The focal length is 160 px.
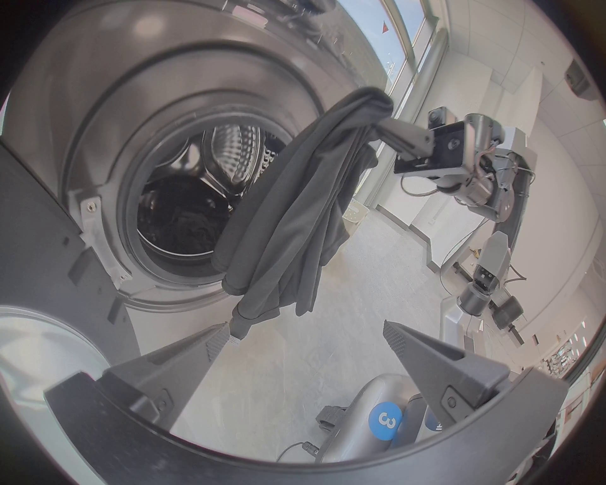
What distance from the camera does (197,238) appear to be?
1.129ft

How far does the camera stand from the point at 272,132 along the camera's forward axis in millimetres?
199

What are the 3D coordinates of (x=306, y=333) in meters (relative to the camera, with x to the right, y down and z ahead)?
(0.016, 0.375, 0.617)

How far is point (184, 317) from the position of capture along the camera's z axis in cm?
29.5

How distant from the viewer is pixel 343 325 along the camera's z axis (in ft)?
2.316

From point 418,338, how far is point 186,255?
0.395m

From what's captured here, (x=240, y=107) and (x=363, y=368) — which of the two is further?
(x=363, y=368)

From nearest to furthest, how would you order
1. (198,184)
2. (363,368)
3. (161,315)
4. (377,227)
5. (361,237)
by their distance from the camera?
(161,315) → (198,184) → (363,368) → (361,237) → (377,227)

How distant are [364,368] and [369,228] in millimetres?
1439

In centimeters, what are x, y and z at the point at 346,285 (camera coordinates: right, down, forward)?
(25.4, 25.1, 92.0)

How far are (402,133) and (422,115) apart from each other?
2.404 meters

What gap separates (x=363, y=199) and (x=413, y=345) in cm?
223.0

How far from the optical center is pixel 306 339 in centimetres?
59.7

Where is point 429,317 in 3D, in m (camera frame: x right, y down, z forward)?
(0.954, 0.568, 0.967)

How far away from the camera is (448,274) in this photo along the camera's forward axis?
168.9cm

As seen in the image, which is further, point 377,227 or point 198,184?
point 377,227

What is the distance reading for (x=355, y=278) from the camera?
3.291 feet

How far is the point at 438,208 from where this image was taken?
1.933 meters

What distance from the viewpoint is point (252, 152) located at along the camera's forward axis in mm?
506

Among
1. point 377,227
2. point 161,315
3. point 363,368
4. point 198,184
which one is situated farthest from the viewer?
point 377,227

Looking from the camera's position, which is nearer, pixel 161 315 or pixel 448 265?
pixel 161 315

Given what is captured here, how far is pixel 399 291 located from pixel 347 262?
460mm

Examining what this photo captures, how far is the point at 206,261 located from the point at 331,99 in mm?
408
